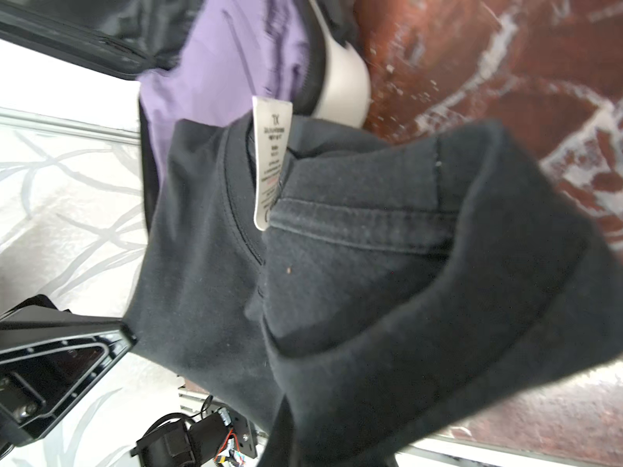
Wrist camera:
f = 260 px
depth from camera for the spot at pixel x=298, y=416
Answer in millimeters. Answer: Somewhere near 69mm.
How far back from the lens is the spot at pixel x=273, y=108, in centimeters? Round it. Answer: About 11cm.
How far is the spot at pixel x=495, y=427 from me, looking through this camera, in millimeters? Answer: Roughly 195mm from the viewpoint.
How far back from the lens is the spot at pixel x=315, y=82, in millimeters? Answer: Close to 196mm.
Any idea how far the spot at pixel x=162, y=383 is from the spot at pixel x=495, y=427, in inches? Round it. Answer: About 32in.
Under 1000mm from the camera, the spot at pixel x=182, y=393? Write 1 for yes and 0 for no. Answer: 1
